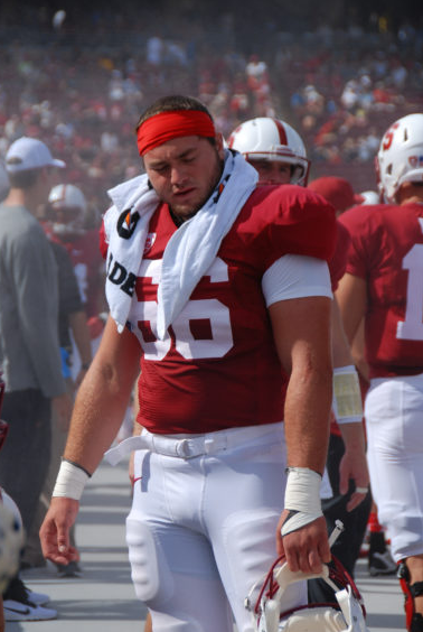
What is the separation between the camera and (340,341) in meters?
7.09

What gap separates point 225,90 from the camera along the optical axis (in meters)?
60.2

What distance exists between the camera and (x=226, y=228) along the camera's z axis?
5.03 m

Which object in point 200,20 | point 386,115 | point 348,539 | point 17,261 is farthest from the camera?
point 200,20

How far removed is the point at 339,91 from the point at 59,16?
614 inches

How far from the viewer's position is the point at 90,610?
1047 centimetres

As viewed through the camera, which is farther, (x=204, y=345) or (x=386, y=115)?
(x=386, y=115)

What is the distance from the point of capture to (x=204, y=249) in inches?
197

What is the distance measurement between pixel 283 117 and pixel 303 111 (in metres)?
22.8

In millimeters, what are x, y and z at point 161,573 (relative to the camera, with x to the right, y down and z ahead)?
(-113, 584, 5141)

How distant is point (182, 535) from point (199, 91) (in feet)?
183

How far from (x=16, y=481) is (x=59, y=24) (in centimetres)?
6245

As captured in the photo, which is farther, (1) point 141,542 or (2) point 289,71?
(2) point 289,71

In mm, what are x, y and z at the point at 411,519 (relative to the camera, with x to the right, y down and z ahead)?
(678, 690, 7680)

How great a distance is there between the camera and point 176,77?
2491 inches

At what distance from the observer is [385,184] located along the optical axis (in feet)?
28.9

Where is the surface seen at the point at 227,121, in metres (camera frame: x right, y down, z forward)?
(0.40, -4.77, 55.50)

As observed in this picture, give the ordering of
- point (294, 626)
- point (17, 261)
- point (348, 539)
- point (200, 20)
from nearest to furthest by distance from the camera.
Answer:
point (294, 626), point (348, 539), point (17, 261), point (200, 20)

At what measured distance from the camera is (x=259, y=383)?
5.14 meters

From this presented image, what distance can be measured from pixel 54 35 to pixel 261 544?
219 feet

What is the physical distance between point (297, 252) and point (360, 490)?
1.94m

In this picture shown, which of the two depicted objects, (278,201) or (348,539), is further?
(348,539)

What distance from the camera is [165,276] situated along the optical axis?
512 centimetres
